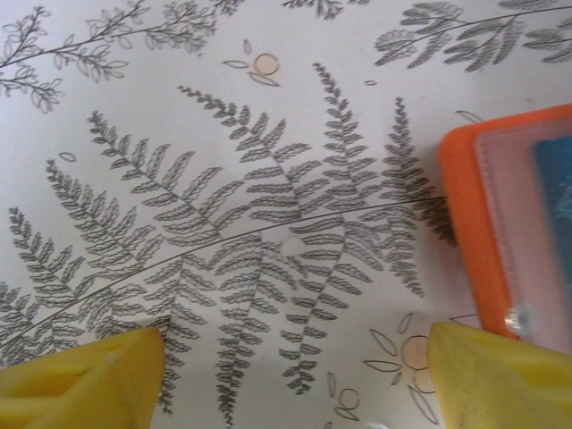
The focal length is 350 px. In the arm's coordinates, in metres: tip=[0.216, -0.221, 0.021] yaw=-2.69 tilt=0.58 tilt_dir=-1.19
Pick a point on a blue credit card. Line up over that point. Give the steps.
Blue credit card: at (552, 154)
Spot straight below the gripper: (294, 335)
Gap right in the image ~ 0.067 m
Gap up in the image ~ 0.049 m
Image right, in the arm's axes = (cos(yaw), sin(yaw)) = (cos(-2.69), sin(-2.69)) = (-0.900, -0.436)
Image up, in the arm's axes = (-sin(yaw), cos(yaw)) = (0.436, -0.900)
Move = gap right * image right + gap up * image up = 0.067 * (-0.900, -0.436) + 0.049 * (0.436, -0.900) = (-0.039, -0.073) m
Target = tip + move = (0.216, -0.221) + (-0.039, -0.073) = (0.177, -0.294) m
Length of the move = sqrt((-0.039)**2 + (-0.073)**2) = 0.083 m
Lined up already (within 0.02 m)? 0.083 >= 0.02, so no
